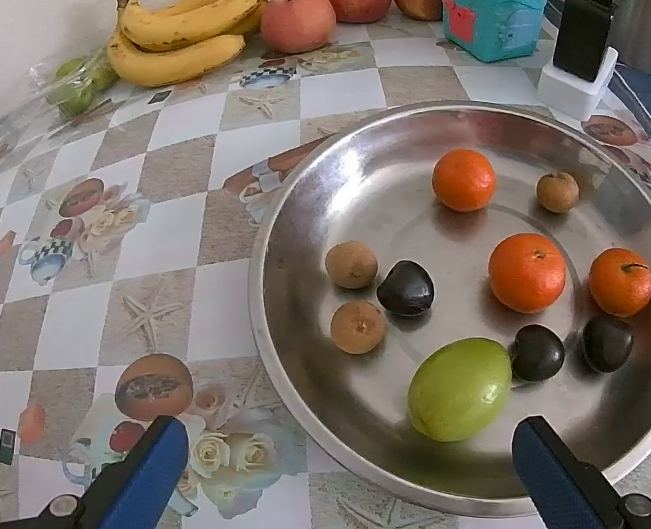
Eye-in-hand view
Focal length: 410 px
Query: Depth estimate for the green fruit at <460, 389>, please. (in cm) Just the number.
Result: 14.8
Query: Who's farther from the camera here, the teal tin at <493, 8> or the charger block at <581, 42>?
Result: teal tin
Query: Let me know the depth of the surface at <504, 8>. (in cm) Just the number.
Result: 26.6
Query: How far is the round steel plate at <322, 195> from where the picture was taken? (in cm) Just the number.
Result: 23.3
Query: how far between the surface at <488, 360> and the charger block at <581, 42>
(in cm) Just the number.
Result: 25.1
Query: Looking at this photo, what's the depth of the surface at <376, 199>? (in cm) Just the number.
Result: 24.4
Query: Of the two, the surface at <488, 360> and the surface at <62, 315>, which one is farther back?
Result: surface at <62, 315>
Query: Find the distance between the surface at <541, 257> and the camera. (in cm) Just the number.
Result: 17.2
